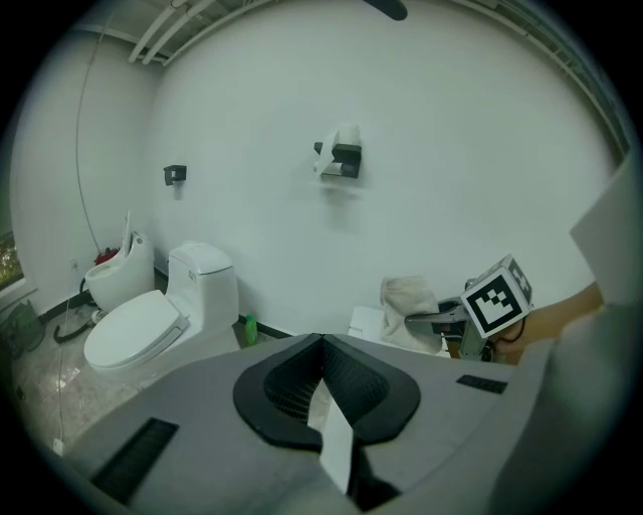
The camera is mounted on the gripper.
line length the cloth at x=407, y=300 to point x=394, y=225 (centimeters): 44.0
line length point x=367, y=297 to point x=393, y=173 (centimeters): 56.6
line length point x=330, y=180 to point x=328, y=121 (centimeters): 26.9
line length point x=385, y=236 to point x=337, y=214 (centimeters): 22.6
